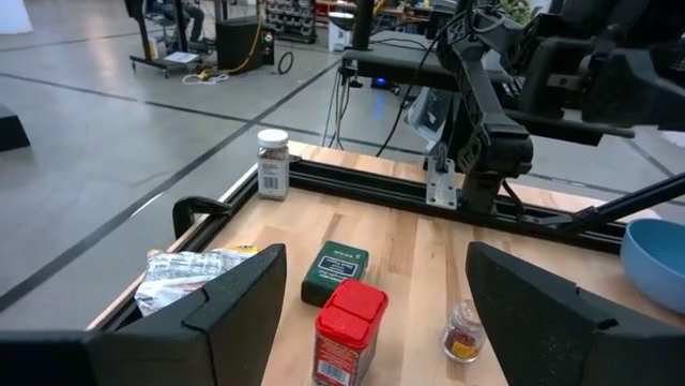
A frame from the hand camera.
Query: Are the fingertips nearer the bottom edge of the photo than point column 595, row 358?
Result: no
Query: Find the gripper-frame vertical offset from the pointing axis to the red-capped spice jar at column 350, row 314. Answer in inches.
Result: down by 5.4 in
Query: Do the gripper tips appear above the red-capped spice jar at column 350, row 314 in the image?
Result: yes
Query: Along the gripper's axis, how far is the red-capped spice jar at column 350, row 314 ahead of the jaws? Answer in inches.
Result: roughly 5.7 in
